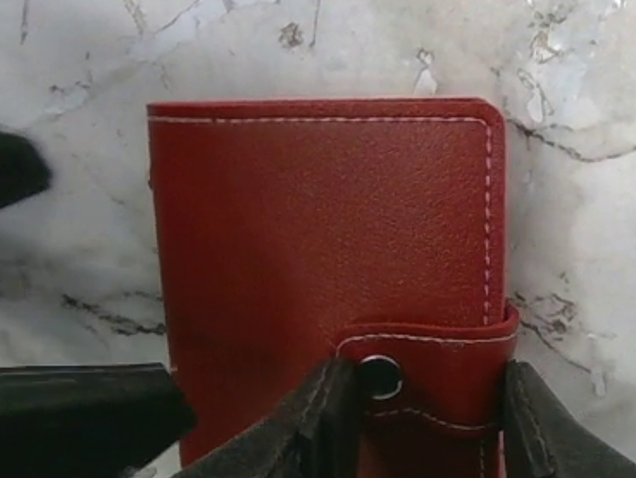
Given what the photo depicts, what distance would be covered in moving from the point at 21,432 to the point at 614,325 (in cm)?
10.8

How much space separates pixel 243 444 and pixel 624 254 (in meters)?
0.087

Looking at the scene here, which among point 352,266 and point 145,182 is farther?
point 145,182

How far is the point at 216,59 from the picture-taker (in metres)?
0.172

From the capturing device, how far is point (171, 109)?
156mm

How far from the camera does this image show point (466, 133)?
0.440 feet

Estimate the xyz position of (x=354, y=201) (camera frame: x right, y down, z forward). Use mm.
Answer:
(7, -7, 144)

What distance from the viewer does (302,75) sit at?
0.539 feet

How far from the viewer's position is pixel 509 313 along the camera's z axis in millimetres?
144

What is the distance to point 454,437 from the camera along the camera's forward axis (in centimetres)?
14.5

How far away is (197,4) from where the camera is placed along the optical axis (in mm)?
171

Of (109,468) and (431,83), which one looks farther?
(431,83)

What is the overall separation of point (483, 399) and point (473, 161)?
46 millimetres

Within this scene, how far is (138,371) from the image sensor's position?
0.129 m

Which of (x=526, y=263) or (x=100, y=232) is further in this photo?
(x=100, y=232)

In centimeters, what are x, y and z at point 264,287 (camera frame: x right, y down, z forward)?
(-1.0, 1.0, 15.6)

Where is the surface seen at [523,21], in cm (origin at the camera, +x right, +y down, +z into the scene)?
(4.0, -4.3, 14.4)

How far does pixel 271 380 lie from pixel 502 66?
0.262 feet

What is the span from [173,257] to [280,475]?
8.1 cm

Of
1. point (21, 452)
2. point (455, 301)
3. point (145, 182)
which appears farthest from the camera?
point (145, 182)

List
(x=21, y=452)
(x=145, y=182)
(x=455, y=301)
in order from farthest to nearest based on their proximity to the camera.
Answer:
1. (x=145, y=182)
2. (x=455, y=301)
3. (x=21, y=452)

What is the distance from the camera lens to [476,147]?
0.134 metres
